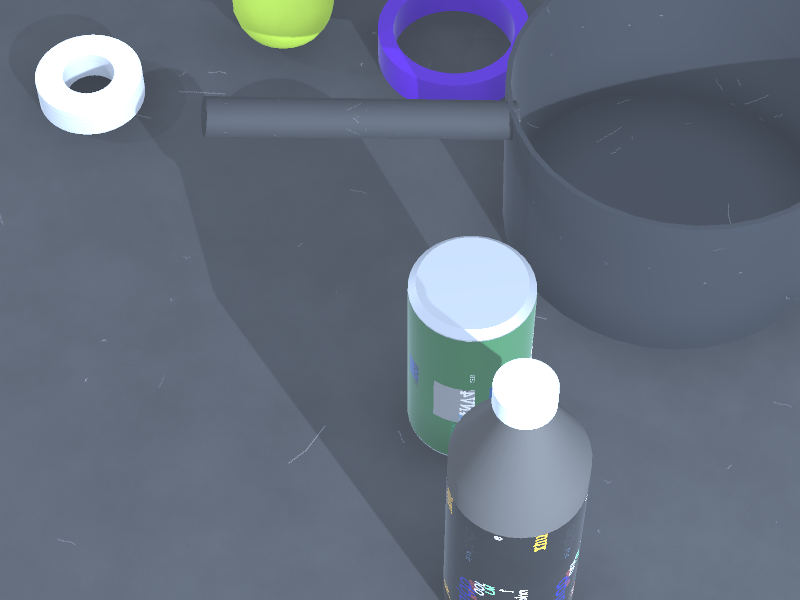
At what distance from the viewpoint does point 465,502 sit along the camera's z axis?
3.037ft

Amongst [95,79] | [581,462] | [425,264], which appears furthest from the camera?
[95,79]

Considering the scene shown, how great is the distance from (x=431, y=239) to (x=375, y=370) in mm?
99

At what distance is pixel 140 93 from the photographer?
1.231 m

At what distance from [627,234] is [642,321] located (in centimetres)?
7.8

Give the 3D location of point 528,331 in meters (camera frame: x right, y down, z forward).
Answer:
(0.066, 0.016, 1.014)

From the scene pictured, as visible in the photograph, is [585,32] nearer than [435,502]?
No

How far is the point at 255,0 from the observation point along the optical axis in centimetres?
122.4

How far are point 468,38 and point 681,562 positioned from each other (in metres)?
0.391

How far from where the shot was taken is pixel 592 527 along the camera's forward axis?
1.064 metres

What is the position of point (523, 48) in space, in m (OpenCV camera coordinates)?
(0.070, -0.143, 1.126)

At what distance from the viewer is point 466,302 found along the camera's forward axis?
100.0cm

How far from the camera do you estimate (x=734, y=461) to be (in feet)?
3.568

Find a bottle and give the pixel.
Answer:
(516,491)

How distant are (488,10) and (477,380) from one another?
340 millimetres

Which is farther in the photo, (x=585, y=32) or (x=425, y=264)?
(x=585, y=32)

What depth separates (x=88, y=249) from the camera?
1.173 m

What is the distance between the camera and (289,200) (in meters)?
1.194
